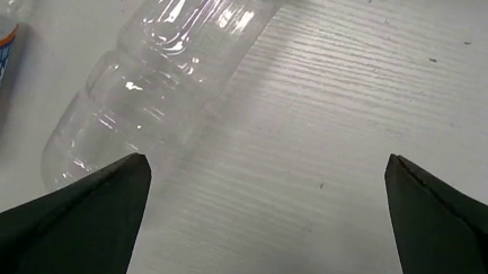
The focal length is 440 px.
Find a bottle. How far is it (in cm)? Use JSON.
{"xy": [176, 55], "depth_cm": 27.6}
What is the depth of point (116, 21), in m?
0.284
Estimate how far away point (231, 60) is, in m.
0.272
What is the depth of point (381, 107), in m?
0.259
